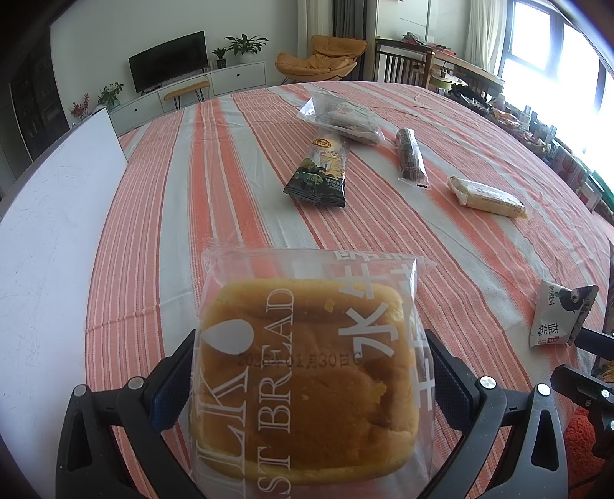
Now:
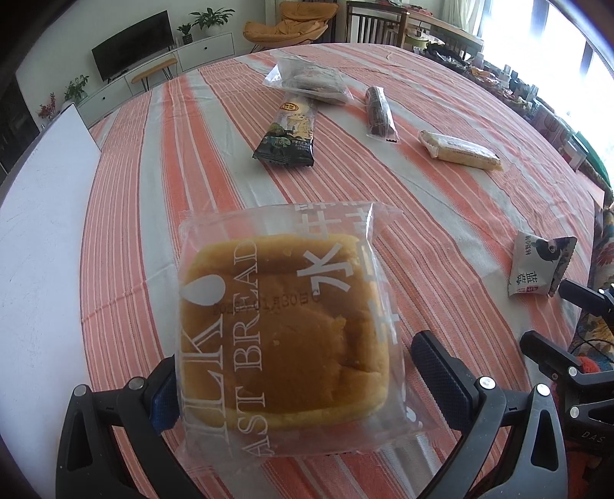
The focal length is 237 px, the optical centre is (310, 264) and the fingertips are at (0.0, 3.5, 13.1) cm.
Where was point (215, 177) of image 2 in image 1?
[243, 207]
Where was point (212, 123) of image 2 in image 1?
[243, 151]
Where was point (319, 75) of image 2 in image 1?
[353, 113]
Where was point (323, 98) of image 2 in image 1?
[355, 136]
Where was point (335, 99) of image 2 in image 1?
[367, 139]
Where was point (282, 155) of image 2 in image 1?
[313, 193]
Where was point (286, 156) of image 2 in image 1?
[317, 194]
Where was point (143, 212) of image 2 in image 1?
[164, 231]
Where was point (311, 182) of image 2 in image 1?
[342, 224]
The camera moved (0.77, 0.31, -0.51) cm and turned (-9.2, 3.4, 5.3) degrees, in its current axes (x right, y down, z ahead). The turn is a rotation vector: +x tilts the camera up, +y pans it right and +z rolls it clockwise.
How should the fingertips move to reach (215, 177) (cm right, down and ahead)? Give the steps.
Match in image 1: (243, 207)
Lens distortion: too large to triangulate
Depth ~ 16.3 cm
Right of the camera ~ -7.3 cm
Down from the camera ~ -6.7 cm
Offset = (right, down, depth) - fingertips = (-7.3, -6.7, 16.3) - (0.0, 3.5, 13.1) = (-7.3, -10.2, 3.2) cm
Between the fingers? no
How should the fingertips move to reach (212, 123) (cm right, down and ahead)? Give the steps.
Match in image 1: (243, 151)
Lens distortion: too large to triangulate
Depth ~ 20.3 cm
Right of the camera ~ -10.3 cm
Down from the camera ~ -14.9 cm
Offset = (right, down, depth) - fingertips = (-10.3, -14.9, 20.3) - (0.0, 3.5, 13.1) = (-10.3, -18.4, 7.2) cm
Between the fingers? no
